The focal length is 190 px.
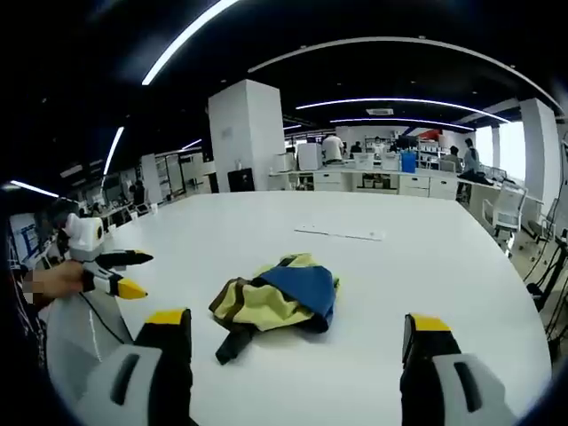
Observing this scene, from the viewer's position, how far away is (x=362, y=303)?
0.294 metres

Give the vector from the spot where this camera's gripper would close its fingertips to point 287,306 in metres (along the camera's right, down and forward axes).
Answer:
(-0.022, 0.059, 0.127)

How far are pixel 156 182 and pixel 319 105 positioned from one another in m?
5.727

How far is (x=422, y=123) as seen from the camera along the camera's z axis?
4630 millimetres

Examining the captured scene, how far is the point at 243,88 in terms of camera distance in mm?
2367

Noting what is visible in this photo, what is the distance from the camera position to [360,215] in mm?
711

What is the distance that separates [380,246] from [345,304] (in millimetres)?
239

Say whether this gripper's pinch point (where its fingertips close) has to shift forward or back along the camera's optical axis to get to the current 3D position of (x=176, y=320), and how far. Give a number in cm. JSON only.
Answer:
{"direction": "back", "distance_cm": 5.1}

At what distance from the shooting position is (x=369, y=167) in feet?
7.137

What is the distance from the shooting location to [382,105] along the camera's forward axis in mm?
4442

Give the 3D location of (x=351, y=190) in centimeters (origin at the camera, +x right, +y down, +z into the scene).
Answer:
(90.5, -59.8, 286.7)

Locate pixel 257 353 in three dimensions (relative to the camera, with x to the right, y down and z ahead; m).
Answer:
(-0.053, 0.181, 0.222)

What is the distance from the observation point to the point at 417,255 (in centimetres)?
40.1

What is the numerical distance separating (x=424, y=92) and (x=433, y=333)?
5273mm

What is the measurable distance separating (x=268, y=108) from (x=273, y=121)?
10.59 inches

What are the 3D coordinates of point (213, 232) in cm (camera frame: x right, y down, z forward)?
(-32.9, 1.8, 70.8)

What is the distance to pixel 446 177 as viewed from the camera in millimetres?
1643

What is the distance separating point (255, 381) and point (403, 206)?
2.843 ft

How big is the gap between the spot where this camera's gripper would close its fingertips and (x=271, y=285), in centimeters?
15.8

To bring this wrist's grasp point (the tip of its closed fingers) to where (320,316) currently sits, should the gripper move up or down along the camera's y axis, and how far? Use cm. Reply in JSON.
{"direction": "down", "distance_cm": 7.3}

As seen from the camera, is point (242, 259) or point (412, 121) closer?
point (242, 259)

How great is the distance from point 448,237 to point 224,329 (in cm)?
65.3

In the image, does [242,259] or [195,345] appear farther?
[242,259]

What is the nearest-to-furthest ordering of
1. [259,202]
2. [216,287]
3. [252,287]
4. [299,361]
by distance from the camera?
[299,361] < [252,287] < [216,287] < [259,202]

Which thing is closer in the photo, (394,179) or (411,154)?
(411,154)

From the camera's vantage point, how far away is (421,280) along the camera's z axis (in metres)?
0.316

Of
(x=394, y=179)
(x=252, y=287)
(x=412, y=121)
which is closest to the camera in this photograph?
(x=252, y=287)
